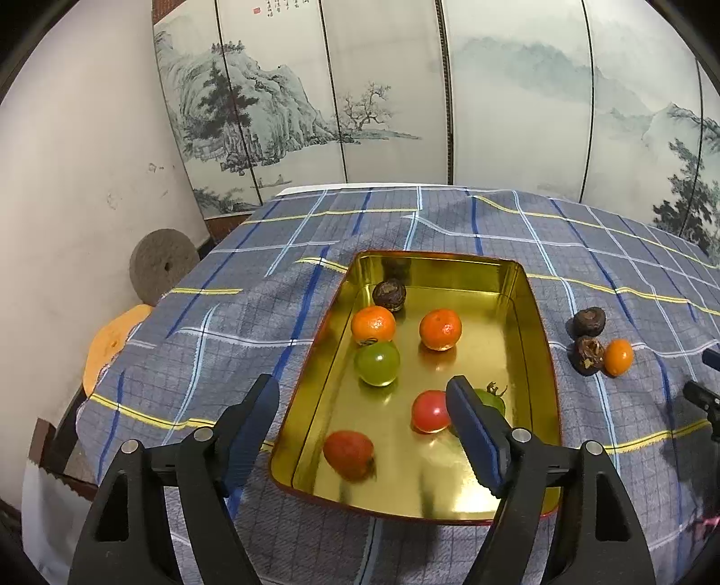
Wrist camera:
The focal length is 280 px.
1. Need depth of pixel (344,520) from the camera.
Approximately 0.144 m.
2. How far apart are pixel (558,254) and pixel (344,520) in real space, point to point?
Approximately 0.420 m.
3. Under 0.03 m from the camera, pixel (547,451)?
No.
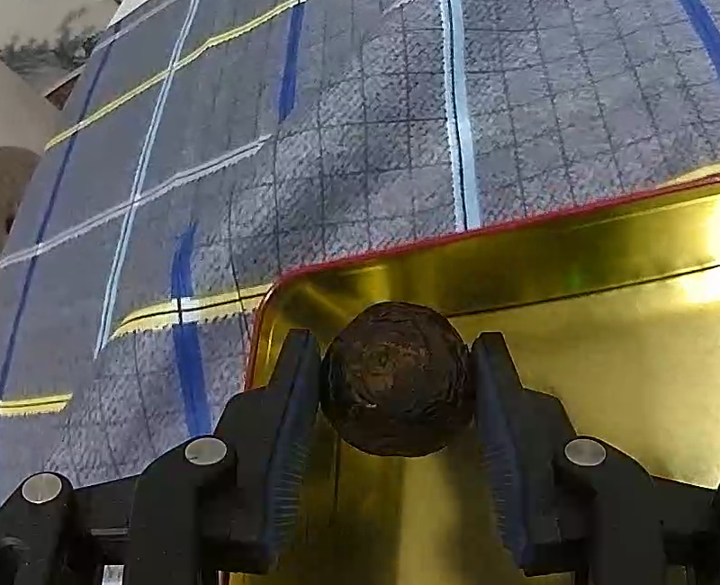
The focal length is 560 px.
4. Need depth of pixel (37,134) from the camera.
Approximately 1.417 m.
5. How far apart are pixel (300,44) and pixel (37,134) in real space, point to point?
Approximately 1.525 m.
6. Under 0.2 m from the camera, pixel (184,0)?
No.
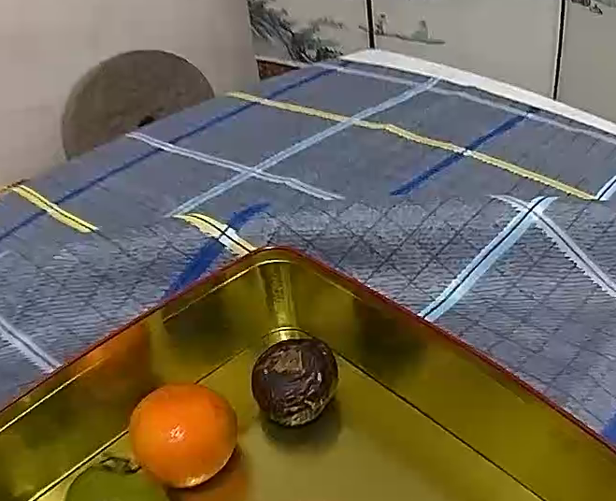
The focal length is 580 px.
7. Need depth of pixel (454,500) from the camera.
Approximately 0.185 m.
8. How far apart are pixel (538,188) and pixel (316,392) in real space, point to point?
Approximately 0.235 m.
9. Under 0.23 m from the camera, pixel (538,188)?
No.
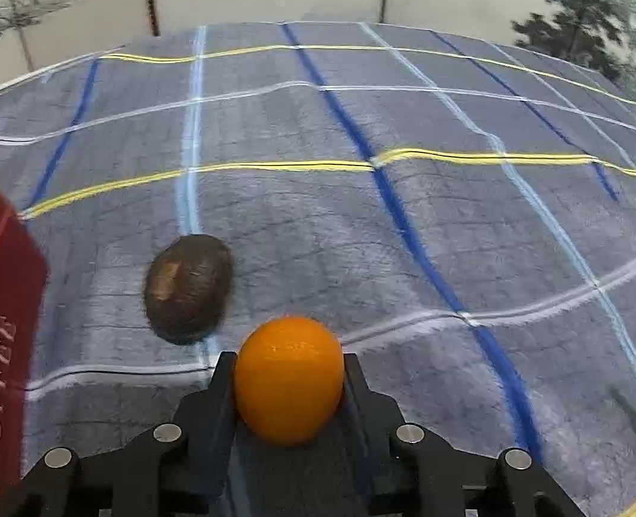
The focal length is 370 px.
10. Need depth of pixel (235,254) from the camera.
Approximately 0.155 m.
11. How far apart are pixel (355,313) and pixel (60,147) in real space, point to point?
Approximately 0.240 m.
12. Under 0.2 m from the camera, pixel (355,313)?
Yes.
